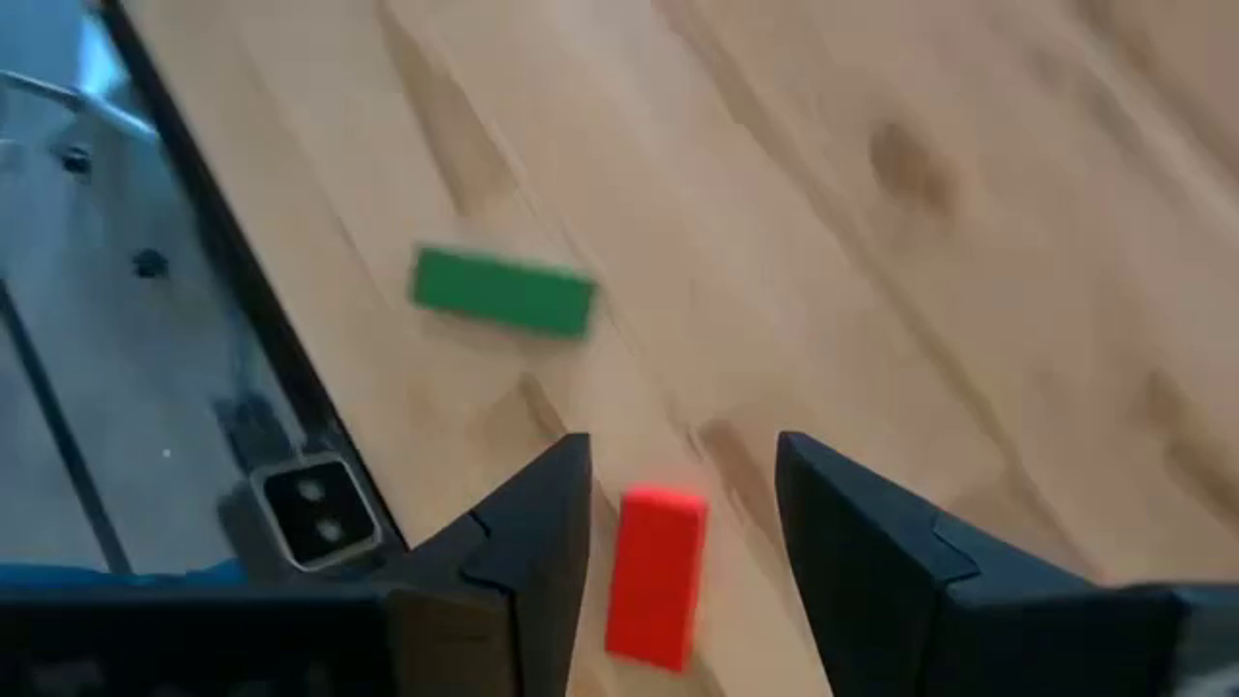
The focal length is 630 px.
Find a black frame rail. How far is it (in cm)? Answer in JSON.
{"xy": [254, 291], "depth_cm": 30.3}
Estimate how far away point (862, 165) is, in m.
0.215
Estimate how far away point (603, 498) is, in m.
0.246
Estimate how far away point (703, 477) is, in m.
0.233
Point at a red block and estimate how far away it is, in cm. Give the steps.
Location: (655, 577)
Edge pixels: (613, 572), (699, 583)
Apparent span = sqrt((699 - 613)^2 + (583 - 572)^2) = 87 px
Real span ≈ 3.1 cm
Distance = focal length * real span / apparent span = 630 * 3.1 / 87 = 22.4 cm
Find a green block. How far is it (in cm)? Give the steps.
Location: (502, 291)
Edge pixels: (496, 322), (509, 260)
Apparent span = sqrt((509 - 496)^2 + (322 - 260)^2) = 63 px
Real span ≈ 2.5 cm
Distance = focal length * real span / apparent span = 630 * 2.5 / 63 = 25.0 cm
